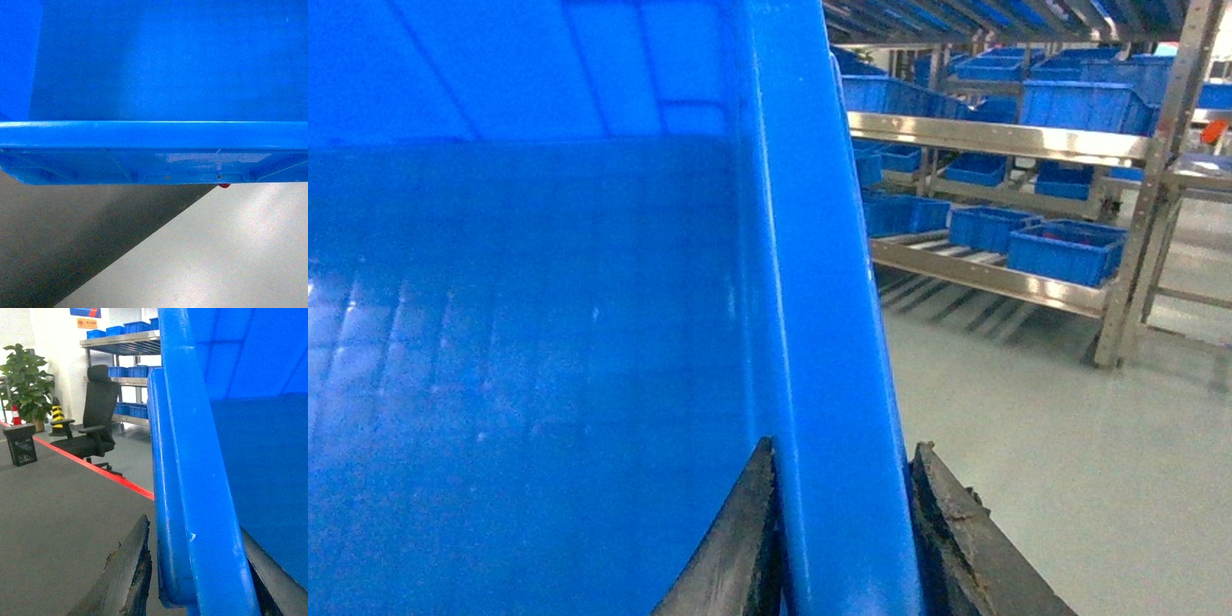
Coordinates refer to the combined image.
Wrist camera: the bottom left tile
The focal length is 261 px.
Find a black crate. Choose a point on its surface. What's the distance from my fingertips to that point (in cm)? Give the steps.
Where the fingertips would meet: at (180, 526), depth ≈ 10.0 cm
Black crate: at (20, 444), depth ≈ 92.5 cm
Ahead = object depth − fingertip depth = 92.5 − 10.0 = 82.5 cm
Right of the fingertips ≈ -49.8 cm
Down from the fingertips ≈ -10.7 cm
Total distance = √(ahead² + right² + down²) = √(82.5² + (-49.8)² + (-10.7)²) = 97.0 cm
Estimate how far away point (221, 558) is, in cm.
6.9
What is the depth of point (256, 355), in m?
0.238
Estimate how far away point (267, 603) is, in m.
0.064
